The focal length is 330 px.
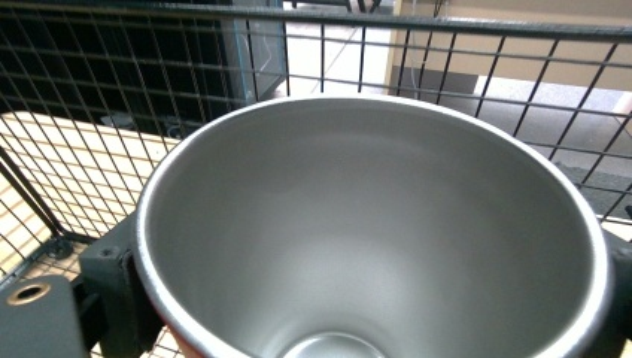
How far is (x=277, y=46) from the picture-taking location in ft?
5.794

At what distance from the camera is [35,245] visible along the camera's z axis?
0.239m

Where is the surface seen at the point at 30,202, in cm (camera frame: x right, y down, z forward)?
(-19.5, 1.6, 22.0)

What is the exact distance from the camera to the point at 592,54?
1.125 m

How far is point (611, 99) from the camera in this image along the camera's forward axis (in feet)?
5.101

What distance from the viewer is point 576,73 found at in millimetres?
1169

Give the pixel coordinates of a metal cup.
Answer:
[373, 230]

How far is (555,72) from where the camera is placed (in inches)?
46.71

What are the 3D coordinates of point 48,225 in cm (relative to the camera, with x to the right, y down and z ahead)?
(-19.5, 3.5, 23.5)

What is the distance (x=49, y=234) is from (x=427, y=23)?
28.6 centimetres

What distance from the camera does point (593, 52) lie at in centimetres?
112.2

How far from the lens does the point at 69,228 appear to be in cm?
25.0
